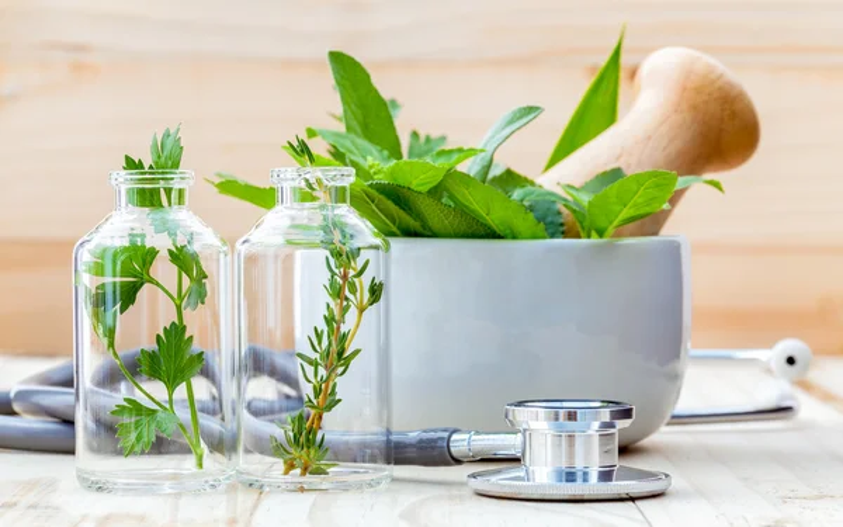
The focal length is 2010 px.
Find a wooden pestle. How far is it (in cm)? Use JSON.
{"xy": [669, 129], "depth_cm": 55.3}
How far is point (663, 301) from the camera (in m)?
0.510
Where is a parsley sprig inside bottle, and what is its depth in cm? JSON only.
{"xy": [152, 337], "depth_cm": 45.6}
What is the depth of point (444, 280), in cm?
50.2
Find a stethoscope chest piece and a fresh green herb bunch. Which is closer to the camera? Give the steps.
Stethoscope chest piece: pixel (569, 456), depth ≈ 44.2 cm
Fresh green herb bunch: pixel (481, 183), depth ≈ 48.6 cm
Compare the depths: 44.2 < 48.6
Answer: stethoscope chest piece
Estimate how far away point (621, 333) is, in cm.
50.4
